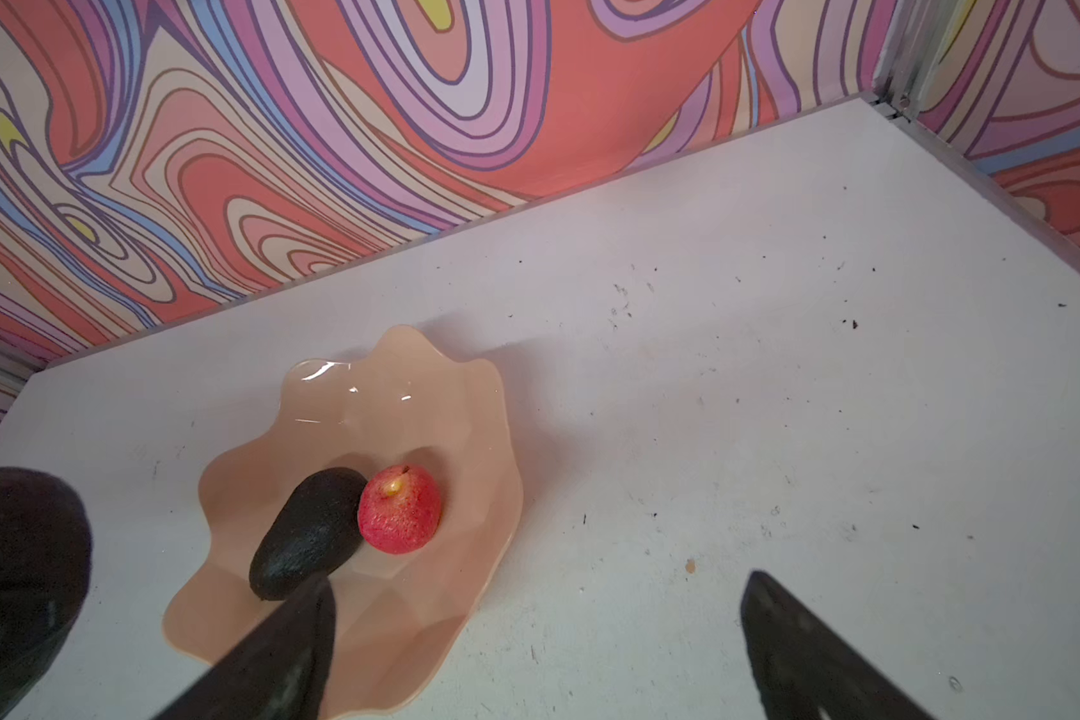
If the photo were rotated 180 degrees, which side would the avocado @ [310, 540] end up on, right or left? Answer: right
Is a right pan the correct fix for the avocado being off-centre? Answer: no
